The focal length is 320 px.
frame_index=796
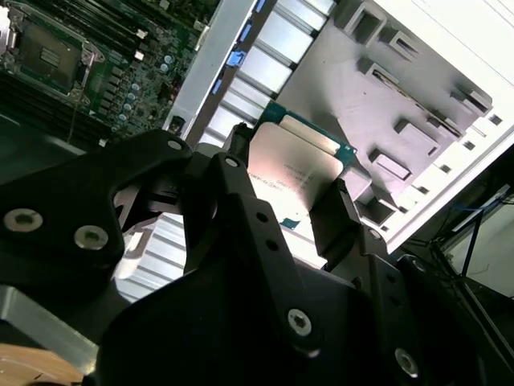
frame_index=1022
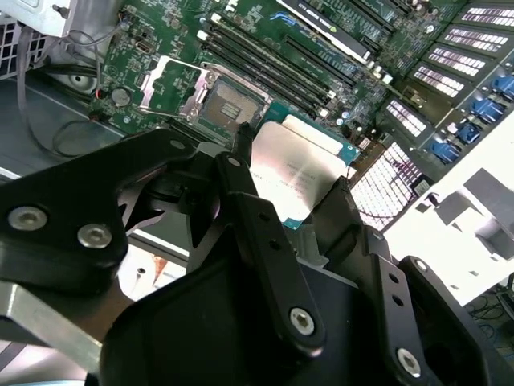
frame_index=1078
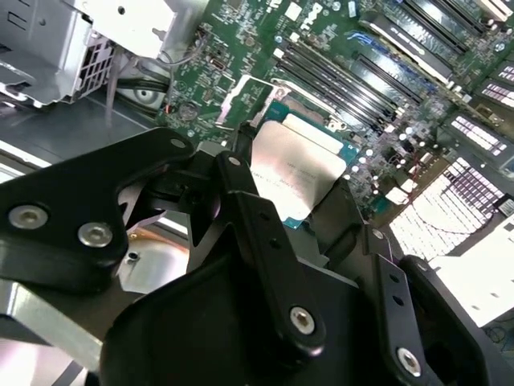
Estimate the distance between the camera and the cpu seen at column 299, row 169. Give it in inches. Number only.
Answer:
5.8
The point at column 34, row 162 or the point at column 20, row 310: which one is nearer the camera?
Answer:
point at column 20, row 310
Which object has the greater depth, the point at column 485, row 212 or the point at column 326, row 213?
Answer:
point at column 485, row 212
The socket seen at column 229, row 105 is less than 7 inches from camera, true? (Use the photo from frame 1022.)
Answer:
No.
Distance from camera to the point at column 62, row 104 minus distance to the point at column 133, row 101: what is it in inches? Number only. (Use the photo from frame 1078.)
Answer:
-2.3
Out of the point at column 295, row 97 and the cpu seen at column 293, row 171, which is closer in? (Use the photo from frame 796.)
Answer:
cpu seen at column 293, row 171
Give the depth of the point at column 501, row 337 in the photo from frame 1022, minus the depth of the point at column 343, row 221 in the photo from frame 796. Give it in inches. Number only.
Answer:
67.3
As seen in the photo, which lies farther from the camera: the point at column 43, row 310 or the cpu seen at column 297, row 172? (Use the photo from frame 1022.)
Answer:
cpu seen at column 297, row 172
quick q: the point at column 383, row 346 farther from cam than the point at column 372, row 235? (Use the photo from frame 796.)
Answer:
No.
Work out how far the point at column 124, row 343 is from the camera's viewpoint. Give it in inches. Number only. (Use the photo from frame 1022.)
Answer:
2.2
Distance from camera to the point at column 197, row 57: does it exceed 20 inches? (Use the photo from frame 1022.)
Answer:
No.
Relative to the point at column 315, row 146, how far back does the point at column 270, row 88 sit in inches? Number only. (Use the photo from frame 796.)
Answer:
8.8
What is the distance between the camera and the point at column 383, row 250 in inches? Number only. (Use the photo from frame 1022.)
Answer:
4.4
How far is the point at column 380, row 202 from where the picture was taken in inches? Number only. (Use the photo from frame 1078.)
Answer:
16.3
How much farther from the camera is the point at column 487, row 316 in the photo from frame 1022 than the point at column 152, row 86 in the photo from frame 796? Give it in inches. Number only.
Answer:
56.1
